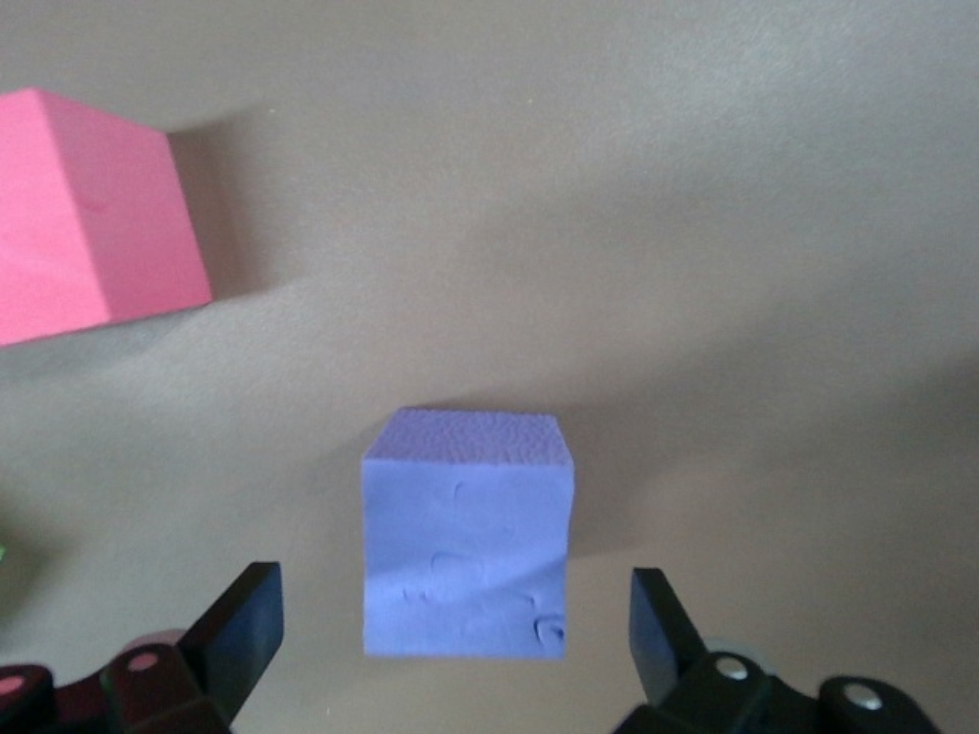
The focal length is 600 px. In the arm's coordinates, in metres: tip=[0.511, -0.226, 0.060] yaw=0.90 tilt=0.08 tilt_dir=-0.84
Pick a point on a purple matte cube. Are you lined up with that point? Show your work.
Purple matte cube: pixel (467, 537)
Going straight down, the gripper lands at: (458, 588)
Offset right in the image ≈ 0.003 m
Offset up in the image ≈ 0.016 m
Image right, in the arm's axes = (cos(yaw), sin(yaw)) = (cos(0.90), sin(0.90)) = (0.622, 0.783)
Image up, in the arm's axes = (-sin(yaw), cos(yaw)) = (-0.783, 0.622)
Move = offset right * image right + offset up * image up = 0.003 * (0.622, 0.783) + 0.016 * (-0.783, 0.622) = (-0.011, 0.012) m
Target = tip + move = (0.511, -0.226) + (-0.011, 0.012) = (0.500, -0.214) m
Length of the move = sqrt((-0.011)^2 + 0.012^2) = 0.016 m
Lined up (within 0.02 m)? 0.016 < 0.02, so yes
